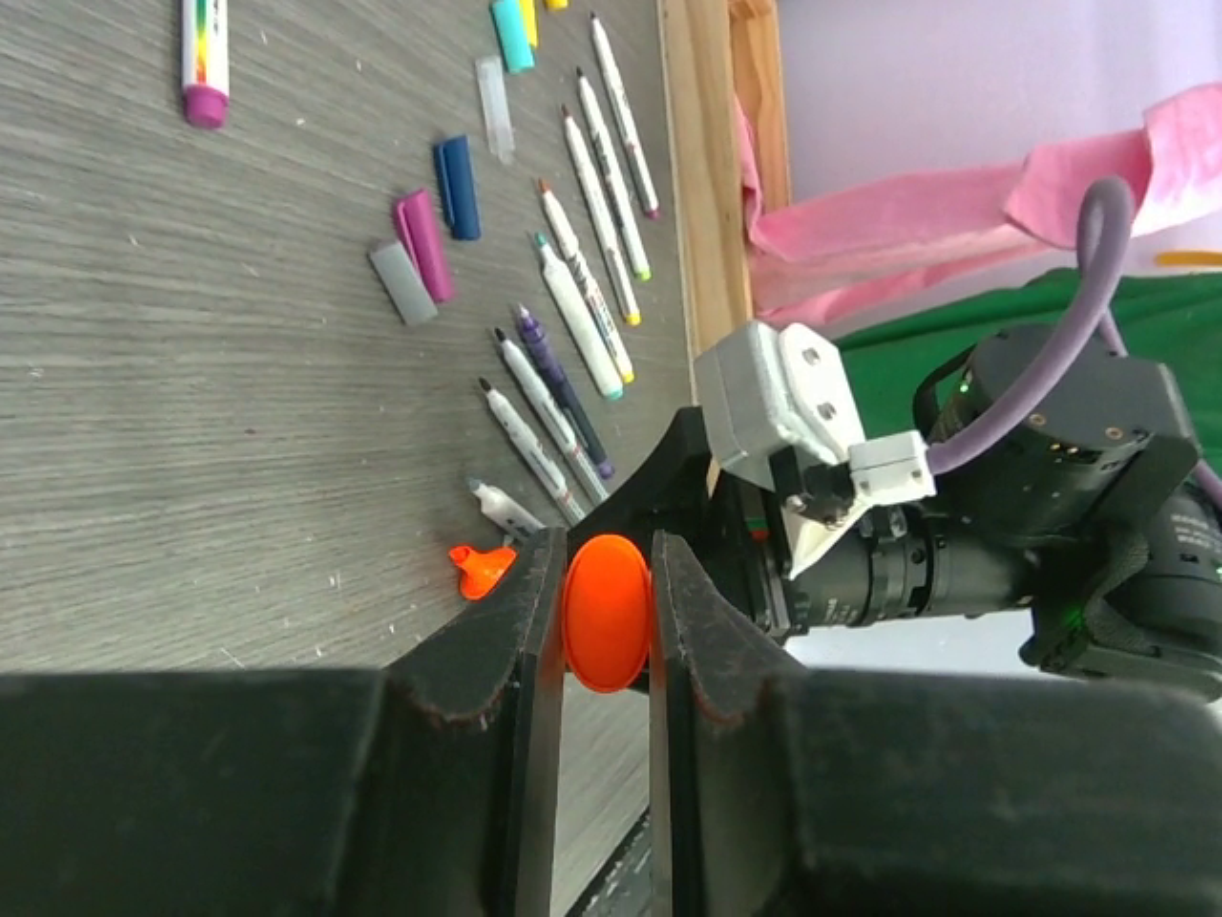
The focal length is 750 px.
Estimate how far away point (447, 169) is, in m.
0.302
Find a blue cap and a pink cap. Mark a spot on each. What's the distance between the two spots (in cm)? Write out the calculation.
Blue cap: at (451, 153), depth ≈ 30.0 cm
Pink cap: at (417, 228), depth ≈ 27.8 cm
Offset in the image plane ≈ 3.8 cm
Depth offset = 30.0 − 27.8 = 2.2 cm
Straight-line distance = √(offset in the image plane² + depth offset²) = √(3.8² + 2.2²) = 4.4 cm
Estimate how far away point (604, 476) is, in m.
0.424
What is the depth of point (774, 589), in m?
0.245
